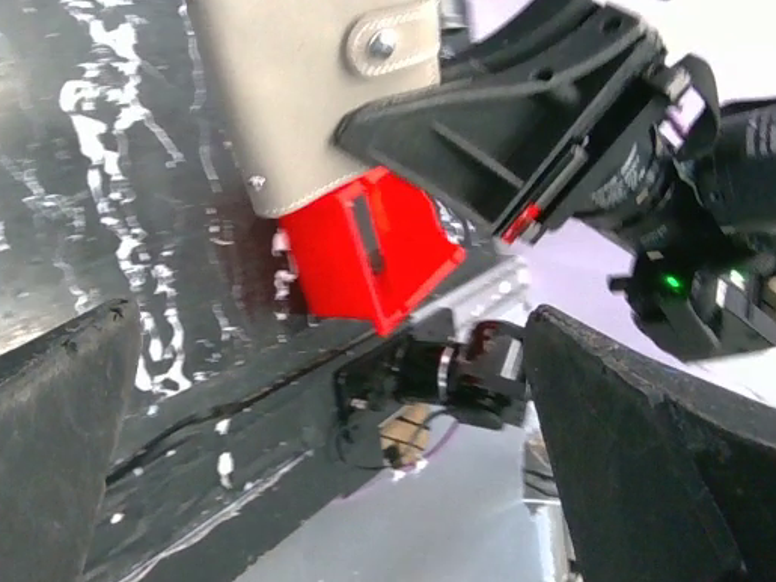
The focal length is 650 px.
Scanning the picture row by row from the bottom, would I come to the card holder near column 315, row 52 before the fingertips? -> No.
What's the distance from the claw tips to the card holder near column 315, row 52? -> About 10.3 cm.
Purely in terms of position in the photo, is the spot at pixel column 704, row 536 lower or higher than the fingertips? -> Lower.
